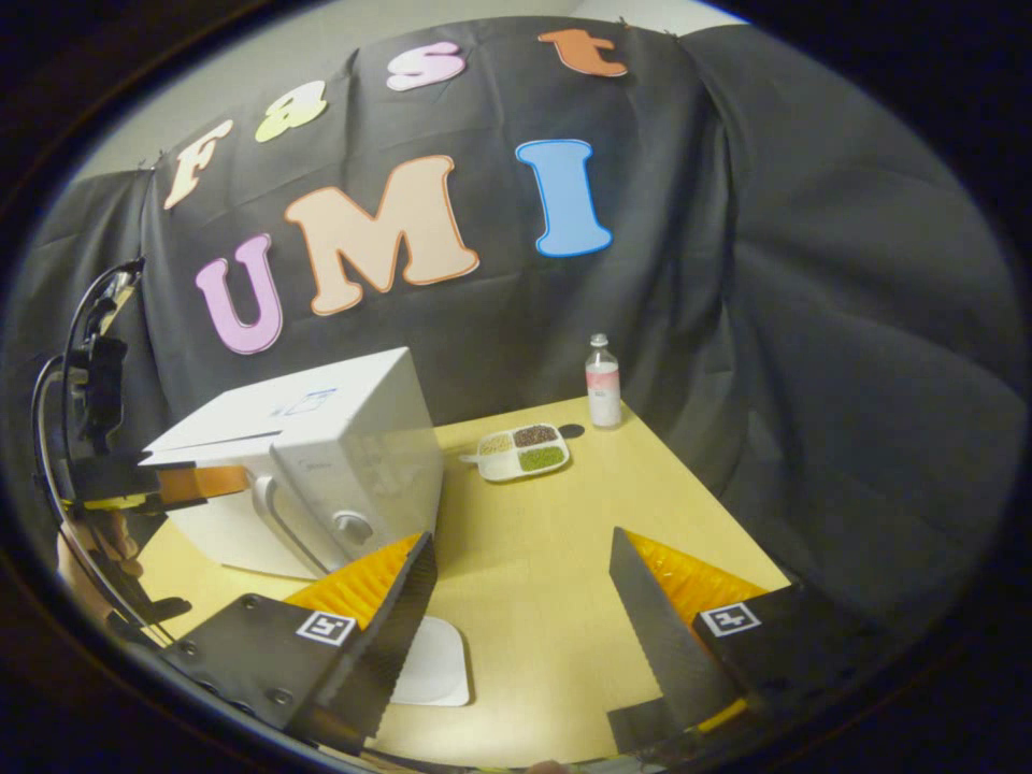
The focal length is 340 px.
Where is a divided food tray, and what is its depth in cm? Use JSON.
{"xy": [521, 452], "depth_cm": 61.0}
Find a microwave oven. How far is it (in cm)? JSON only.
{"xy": [312, 462], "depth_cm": 27.5}
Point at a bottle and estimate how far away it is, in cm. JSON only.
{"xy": [602, 396], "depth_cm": 60.5}
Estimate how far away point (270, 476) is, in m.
0.27
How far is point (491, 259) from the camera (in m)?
0.63
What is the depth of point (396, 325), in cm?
67.2
